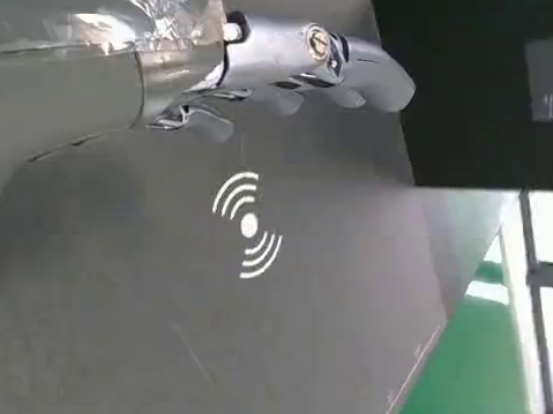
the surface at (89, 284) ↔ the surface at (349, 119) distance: 7.9 inches
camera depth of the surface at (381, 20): 13.1 inches
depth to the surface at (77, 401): 7.2 inches
